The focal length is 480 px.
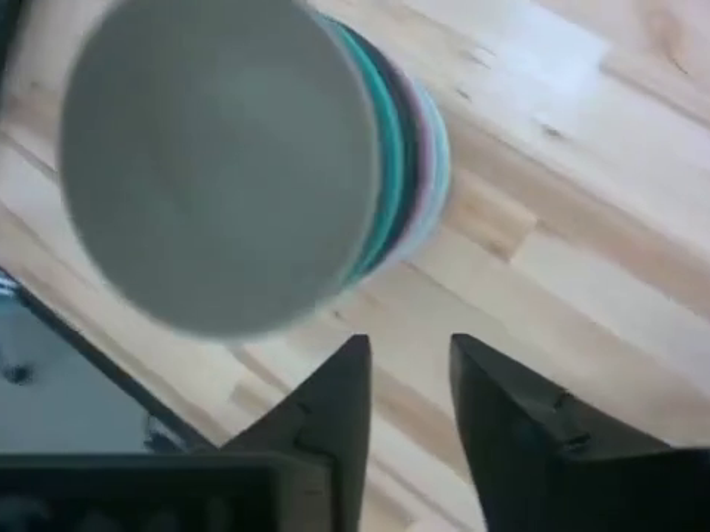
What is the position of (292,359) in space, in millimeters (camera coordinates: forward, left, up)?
(454, 59, -89)

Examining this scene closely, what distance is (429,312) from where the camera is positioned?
0.407m

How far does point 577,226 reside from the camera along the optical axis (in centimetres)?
36.3

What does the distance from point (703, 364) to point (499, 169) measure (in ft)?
0.687

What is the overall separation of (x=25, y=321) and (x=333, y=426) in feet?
2.022

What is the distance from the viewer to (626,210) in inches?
13.84

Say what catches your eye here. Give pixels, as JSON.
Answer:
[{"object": "top bowl", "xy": [216, 163]}]

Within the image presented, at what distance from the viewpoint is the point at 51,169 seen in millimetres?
518

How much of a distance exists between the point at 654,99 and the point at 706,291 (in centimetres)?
14.4

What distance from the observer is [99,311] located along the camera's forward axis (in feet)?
1.708

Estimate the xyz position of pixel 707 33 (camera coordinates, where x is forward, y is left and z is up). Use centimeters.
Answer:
(32.3, -24.3, 16.0)

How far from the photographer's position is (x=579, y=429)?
0.062 meters

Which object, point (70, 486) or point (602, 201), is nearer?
point (70, 486)

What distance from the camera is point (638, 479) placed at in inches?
1.74

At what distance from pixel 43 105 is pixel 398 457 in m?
0.512

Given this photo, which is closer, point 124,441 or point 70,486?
point 70,486

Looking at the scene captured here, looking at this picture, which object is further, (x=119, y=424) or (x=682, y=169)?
(x=119, y=424)

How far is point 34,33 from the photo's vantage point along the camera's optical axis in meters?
0.504
